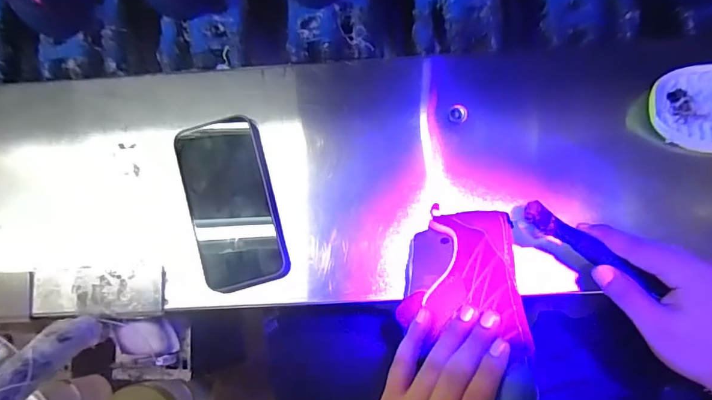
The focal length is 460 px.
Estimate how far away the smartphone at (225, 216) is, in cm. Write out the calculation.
Edge pixels: (212, 122), (252, 286)
Actual size across the line of sight ≈ 16.3 cm
Size in the image = √((252 − 212)² + (286 − 122)²) = 169 px
Depth = focal length × actual size ÷ size in the image = 460 × 16.3 ÷ 169 = 44.4 cm
